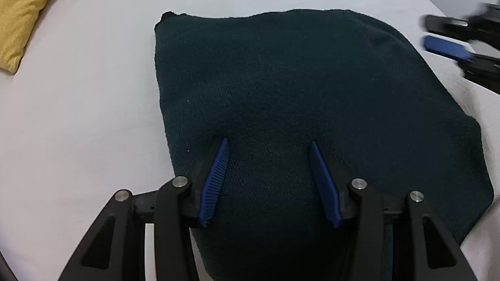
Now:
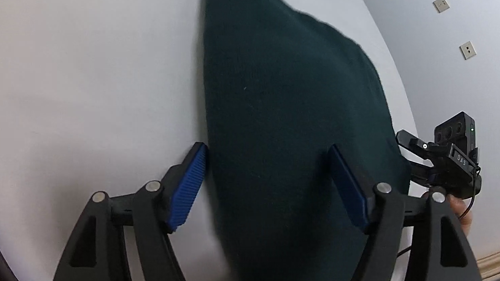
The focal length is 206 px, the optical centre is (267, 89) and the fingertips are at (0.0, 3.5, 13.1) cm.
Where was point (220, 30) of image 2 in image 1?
[172, 89]
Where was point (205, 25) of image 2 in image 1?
[160, 91]
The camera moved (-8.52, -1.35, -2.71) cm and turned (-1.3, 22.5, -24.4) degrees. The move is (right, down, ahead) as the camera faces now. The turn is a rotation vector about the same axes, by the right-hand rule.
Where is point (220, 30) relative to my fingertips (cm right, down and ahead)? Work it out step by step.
In image 1: (172, 89)
Lens distortion: small
Corrected for the turn = (172, 89) rotated by (1.3, -22.5, 24.4) degrees = (61, 11)
Parallax in x = 61 - 220 = -159 px
Pixels from centre = 61 - 267 = -206 px
Depth = (focal length * move right - pixels from centre * move ahead) / parallax = (206 * (-8.52) - (-206) * (-2.71)) / (-159) = (-1755.12 - 558.26) / (-159) = -2313.38 / (-159) = 14.5 cm
Right of the camera ~ -3.5 cm
Down from the camera ~ -4.4 cm
From the fingertips = (right, down, depth) - fingertips = (-3.5, -4.4, 14.5) - (0.0, 3.5, 13.1) = (-3.5, -7.9, 1.4) cm
Between the fingers? no
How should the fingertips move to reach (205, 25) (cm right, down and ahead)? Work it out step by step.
In image 1: (160, 91)
Lens distortion: noticeable, but triangulation still works here
Corrected for the turn = (160, 91) rotated by (1.3, -22.5, 24.4) degrees = (40, 4)
Parallax in x = 40 - 205 = -165 px
Pixels from centre = 40 - 267 = -227 px
Depth = (focal length * move right - pixels from centre * move ahead) / parallax = (206 * (-8.52) - (-227) * (-2.71)) / (-165) = (-1755.12 - 615.17) / (-165) = -2370.29 / (-165) = 14.4 cm
Right of the camera ~ -4.6 cm
Down from the camera ~ -4.9 cm
From the fingertips = (right, down, depth) - fingertips = (-4.6, -4.9, 14.4) - (0.0, 3.5, 13.1) = (-4.6, -8.4, 1.3) cm
Between the fingers? no
